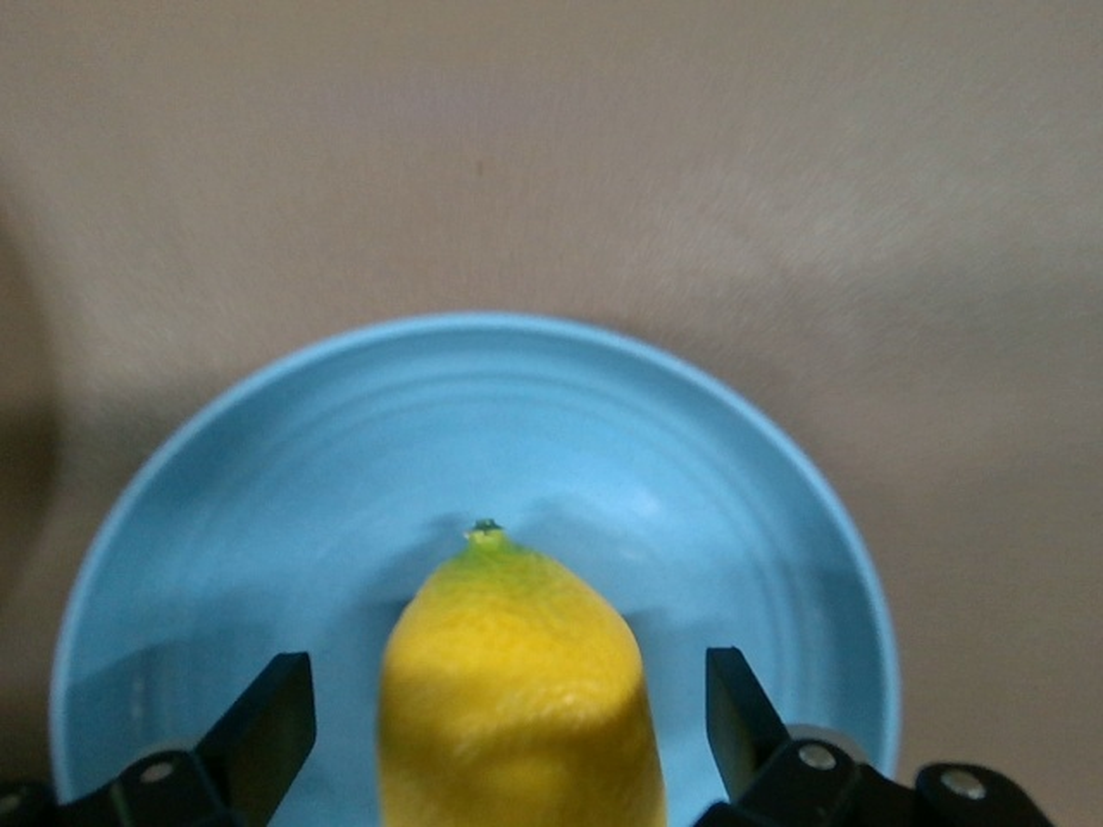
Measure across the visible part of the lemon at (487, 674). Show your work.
Real span ~ 5.6 cm
Opposite edges: (381, 674), (645, 674)
Span in pixels = 645 - 381 = 264 px
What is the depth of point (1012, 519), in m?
0.19
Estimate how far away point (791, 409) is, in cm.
18.1
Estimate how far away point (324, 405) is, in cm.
15.8
